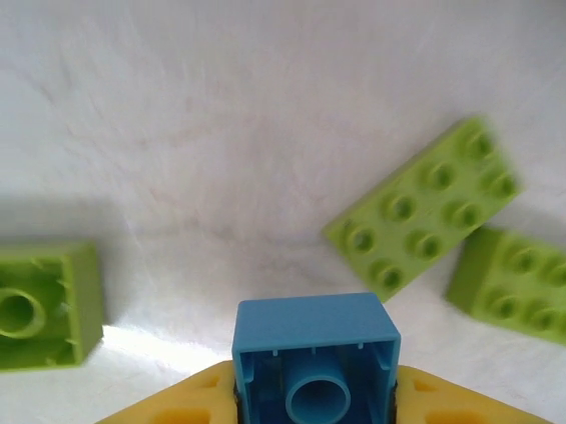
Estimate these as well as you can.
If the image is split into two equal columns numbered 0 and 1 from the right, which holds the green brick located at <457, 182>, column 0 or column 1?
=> column 0
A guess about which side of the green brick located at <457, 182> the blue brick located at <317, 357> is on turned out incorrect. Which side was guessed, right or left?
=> right
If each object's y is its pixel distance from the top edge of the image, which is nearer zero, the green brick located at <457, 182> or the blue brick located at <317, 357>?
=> the green brick
